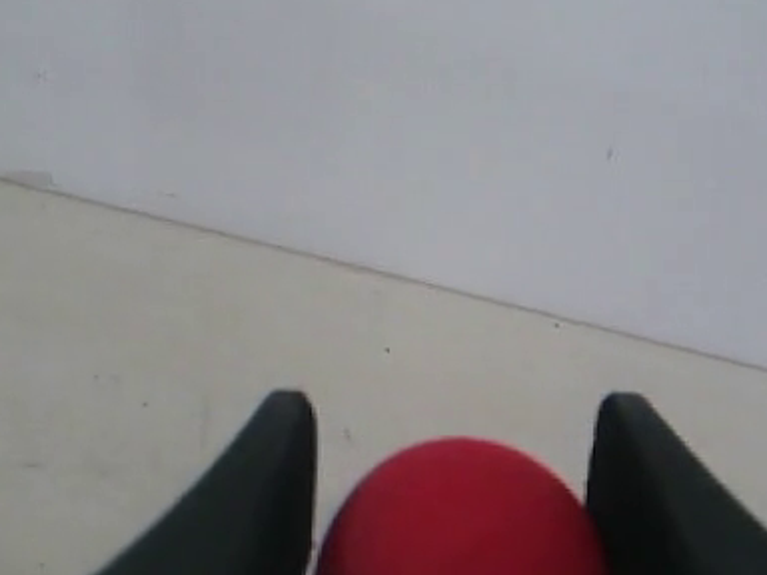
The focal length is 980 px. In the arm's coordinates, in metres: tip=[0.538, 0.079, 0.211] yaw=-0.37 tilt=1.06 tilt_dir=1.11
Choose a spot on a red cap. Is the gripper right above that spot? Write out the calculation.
Red cap: pixel (460, 574)
Where the gripper would land: (462, 466)
Gap right in the image ≈ -0.003 m
Gap up in the image ≈ -0.017 m
Image right, in the arm's axes = (cos(yaw), sin(yaw)) = (cos(-0.37), sin(-0.37)) = (0.932, -0.362)
Image up, in the arm's axes = (-sin(yaw), cos(yaw)) = (0.362, 0.932)
Move = gap right · image right + gap up · image up = -0.003 · (0.932, -0.362) + (-0.017) · (0.362, 0.932) = (-0.009, -0.015) m
New position = tip + move = (0.538, 0.079) + (-0.009, -0.015) = (0.529, 0.064) m
Distance to move = √((-0.009)² + (-0.015)²) = 0.017 m
Lined up (within 0.02 m)? 0.017 < 0.02, so yes
